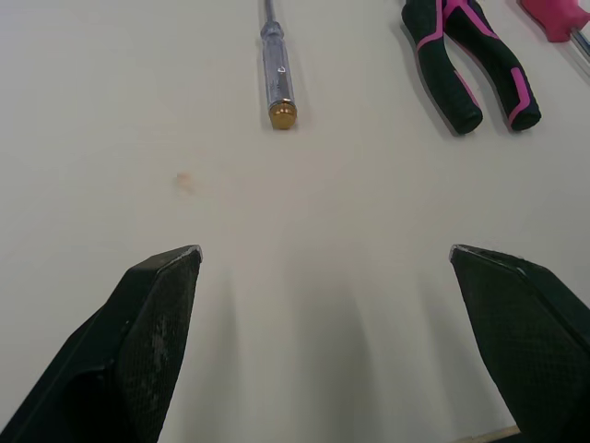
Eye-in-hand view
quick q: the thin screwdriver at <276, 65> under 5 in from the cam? no
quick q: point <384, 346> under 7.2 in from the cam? yes
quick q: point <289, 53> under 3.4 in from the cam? no
